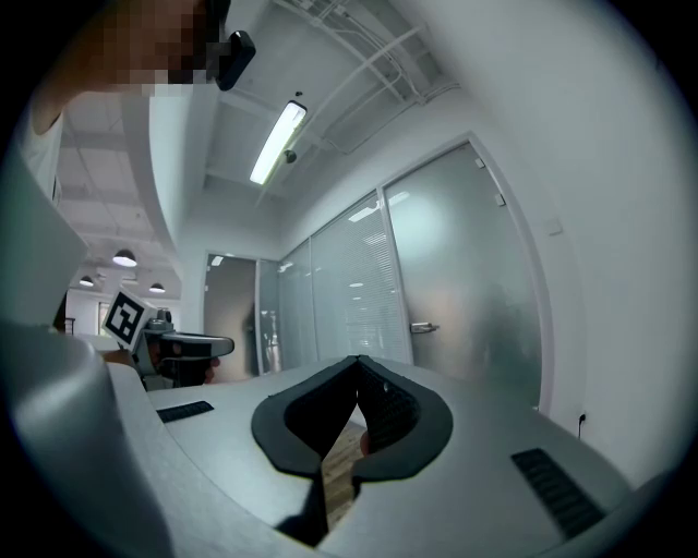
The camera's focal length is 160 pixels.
depth reading for the surface at 502,326: 0.7 meters
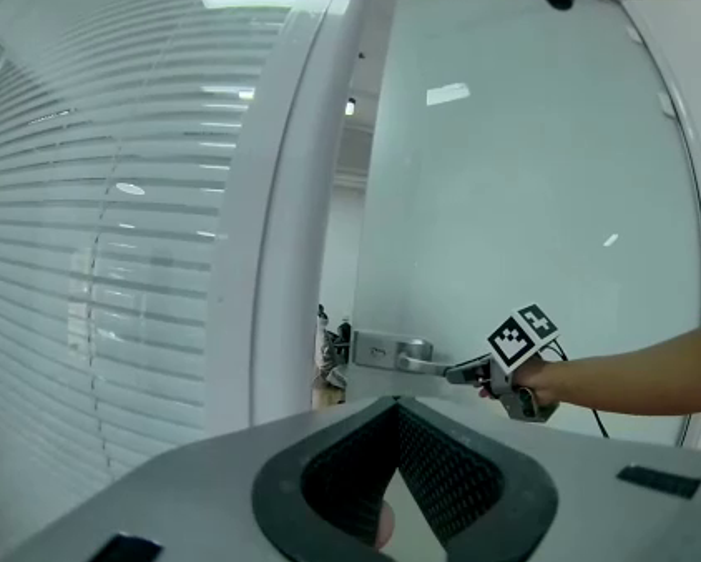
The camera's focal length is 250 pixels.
depth reading for the surface at 492,391: 0.3 meters
